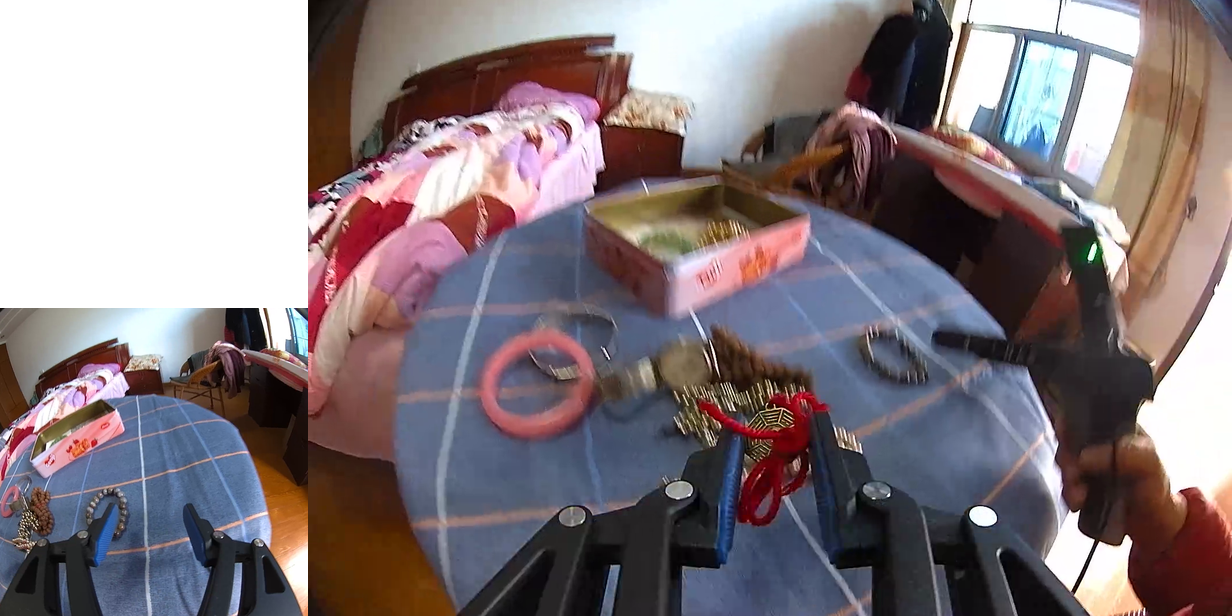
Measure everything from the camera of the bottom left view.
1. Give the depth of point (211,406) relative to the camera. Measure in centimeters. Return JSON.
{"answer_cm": 150.6}
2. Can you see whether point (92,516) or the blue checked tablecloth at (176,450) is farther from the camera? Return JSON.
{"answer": "blue checked tablecloth at (176,450)"}
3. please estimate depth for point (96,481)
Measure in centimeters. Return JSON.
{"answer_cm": 19.5}
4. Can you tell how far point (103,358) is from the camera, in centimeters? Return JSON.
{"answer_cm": 175.9}
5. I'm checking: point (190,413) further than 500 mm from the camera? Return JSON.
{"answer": false}
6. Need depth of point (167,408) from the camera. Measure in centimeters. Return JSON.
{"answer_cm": 29.9}
